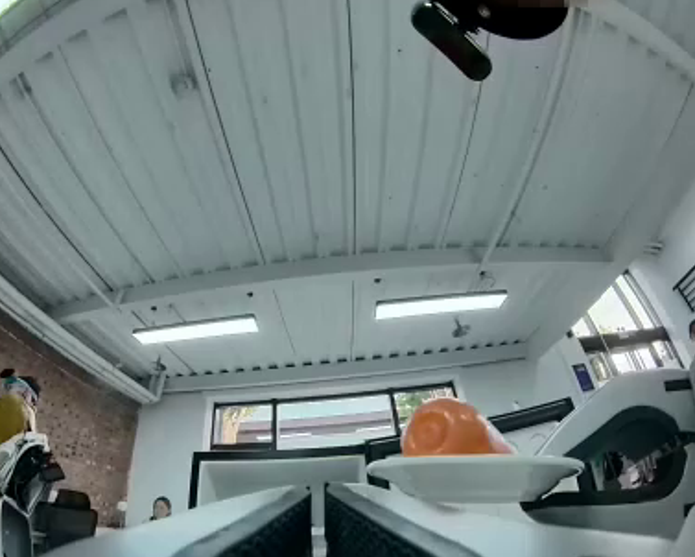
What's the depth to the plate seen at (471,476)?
9.5 cm.

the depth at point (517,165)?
187.2 cm.

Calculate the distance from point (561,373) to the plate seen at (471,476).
512.2 cm.

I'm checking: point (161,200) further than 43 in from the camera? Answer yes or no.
Yes.

